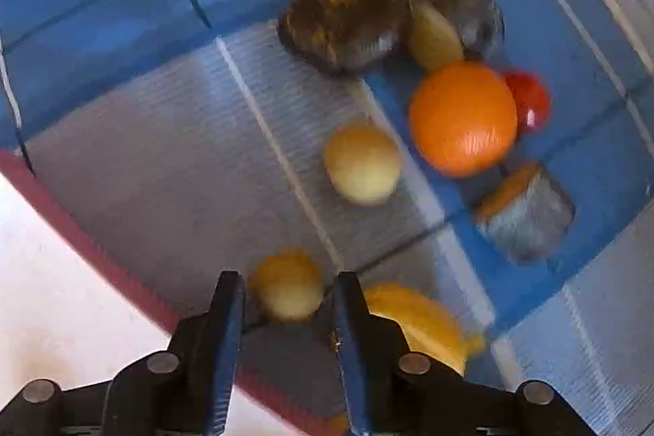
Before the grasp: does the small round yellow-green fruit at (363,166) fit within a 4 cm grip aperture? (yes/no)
Yes.
